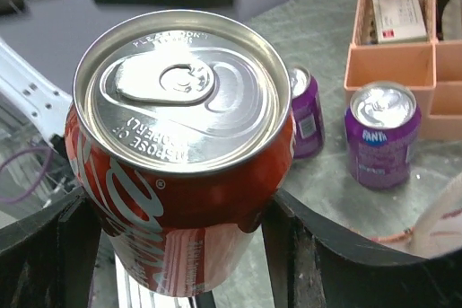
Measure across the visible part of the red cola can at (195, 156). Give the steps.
Real size ~ 5.6 cm
Edge pixels: (73, 91), (270, 197)
Size in the image = sqrt((270 - 73)**2 + (197 - 91)**2) = 224 px
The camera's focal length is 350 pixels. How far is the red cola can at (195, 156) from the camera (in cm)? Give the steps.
Distance from the camera = focal length * real size / size in the image = 350 * 5.6 / 224 = 8.7 cm
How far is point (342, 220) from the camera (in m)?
0.388
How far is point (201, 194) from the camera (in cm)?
8.1
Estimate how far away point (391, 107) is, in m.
0.315
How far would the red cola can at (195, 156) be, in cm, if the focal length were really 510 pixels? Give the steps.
Distance from the camera = focal length * real size / size in the image = 510 * 5.6 / 224 = 12.8 cm
